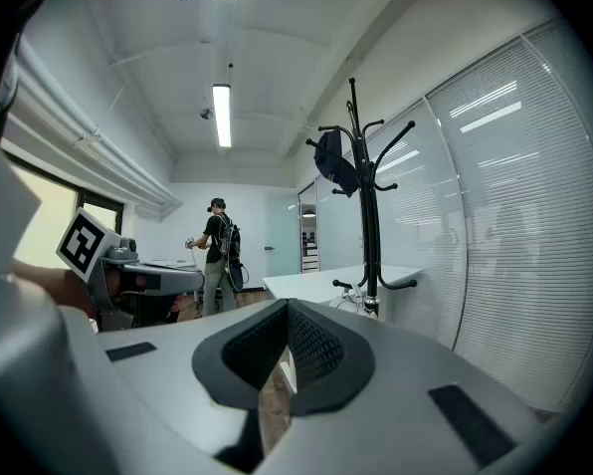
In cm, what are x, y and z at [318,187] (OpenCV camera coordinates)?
(41.3, -90.7, 264.1)

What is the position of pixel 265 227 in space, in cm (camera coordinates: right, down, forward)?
(-68.3, -21.5, 322.3)

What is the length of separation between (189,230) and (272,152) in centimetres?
262.5

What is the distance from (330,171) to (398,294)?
1395mm

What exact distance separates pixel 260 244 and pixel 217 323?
319.2 cm

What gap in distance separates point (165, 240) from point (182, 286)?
350.2cm

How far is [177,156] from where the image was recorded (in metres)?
2.60

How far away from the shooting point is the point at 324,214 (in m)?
2.50

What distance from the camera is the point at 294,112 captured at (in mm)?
2182

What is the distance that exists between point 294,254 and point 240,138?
2812 millimetres

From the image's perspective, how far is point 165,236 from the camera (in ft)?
8.24

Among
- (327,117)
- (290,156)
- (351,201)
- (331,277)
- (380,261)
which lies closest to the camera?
(380,261)

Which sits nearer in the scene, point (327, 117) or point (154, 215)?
point (327, 117)

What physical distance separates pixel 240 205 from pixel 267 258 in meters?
1.29

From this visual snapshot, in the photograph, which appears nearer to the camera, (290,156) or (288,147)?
(288,147)

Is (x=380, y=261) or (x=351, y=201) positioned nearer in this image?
(x=380, y=261)

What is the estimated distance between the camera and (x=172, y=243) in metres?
2.57

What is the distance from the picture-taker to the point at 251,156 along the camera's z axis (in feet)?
10.43

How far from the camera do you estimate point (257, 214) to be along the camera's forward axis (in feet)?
10.45

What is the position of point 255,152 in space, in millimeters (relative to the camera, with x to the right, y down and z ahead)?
(-987, -2027, 3213)

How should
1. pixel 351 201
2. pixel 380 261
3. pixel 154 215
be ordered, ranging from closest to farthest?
pixel 380 261
pixel 351 201
pixel 154 215

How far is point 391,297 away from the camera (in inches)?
52.79

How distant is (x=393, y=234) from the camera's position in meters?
1.33
